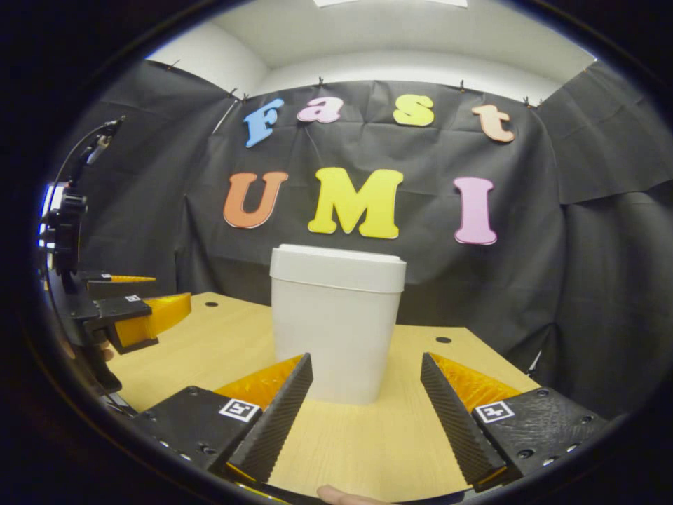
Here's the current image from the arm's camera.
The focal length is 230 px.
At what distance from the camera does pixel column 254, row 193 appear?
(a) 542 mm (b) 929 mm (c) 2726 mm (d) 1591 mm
b
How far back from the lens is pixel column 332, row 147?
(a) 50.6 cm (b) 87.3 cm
b
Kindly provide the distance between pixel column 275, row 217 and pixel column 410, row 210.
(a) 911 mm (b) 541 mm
b
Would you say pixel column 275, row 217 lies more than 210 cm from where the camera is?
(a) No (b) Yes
a
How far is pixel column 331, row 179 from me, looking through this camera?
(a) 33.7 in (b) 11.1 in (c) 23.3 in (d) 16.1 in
a
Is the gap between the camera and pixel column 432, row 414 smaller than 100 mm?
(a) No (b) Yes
a
